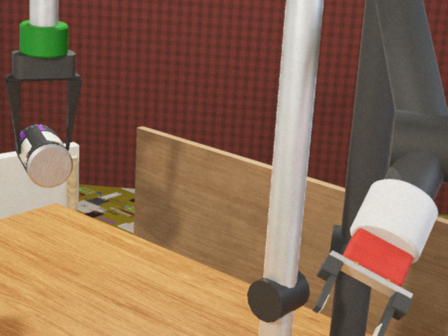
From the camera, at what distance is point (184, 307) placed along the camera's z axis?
146.9cm

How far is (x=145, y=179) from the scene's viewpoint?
2.083 metres

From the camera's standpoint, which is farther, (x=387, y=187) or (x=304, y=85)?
(x=304, y=85)

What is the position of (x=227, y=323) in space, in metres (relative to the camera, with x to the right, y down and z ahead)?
(0.005, 0.261, 1.424)

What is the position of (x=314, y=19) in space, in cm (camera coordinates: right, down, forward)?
(10.6, -17.4, 99.7)

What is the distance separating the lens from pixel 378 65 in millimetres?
1082

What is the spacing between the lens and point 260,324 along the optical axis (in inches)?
44.62

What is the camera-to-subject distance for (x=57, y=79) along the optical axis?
1.348m

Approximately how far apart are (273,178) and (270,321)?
19.0 centimetres

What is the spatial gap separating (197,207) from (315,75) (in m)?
0.997

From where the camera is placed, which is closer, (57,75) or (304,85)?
(304,85)

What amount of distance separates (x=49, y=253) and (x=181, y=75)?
2.555 metres

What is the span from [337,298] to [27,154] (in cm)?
53.2

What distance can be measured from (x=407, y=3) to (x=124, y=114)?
10.843 ft

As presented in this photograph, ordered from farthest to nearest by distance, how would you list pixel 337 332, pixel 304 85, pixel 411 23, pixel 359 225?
1. pixel 337 332
2. pixel 304 85
3. pixel 411 23
4. pixel 359 225

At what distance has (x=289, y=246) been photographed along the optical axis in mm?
1083

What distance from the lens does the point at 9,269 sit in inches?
61.81

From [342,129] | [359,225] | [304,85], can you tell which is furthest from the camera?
[342,129]

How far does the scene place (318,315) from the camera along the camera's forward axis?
4.833ft

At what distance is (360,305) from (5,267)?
2.271 feet

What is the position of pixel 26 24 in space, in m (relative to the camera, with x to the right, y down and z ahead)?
(-0.303, -0.221, 1.308)

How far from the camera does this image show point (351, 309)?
1244 millimetres

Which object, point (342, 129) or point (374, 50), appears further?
point (342, 129)
